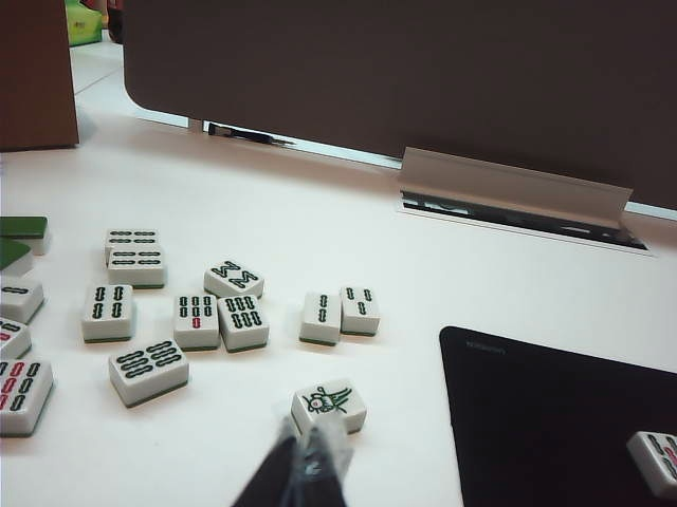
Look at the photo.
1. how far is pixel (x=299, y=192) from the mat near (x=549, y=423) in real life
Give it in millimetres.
408 millimetres
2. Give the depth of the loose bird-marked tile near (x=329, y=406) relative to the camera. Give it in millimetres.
327 millimetres
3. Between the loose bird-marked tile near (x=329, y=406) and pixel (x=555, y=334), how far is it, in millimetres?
276 millimetres
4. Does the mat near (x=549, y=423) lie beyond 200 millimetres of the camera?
yes
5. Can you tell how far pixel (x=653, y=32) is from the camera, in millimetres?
655 millimetres
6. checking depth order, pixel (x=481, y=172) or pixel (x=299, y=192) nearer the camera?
pixel (x=299, y=192)
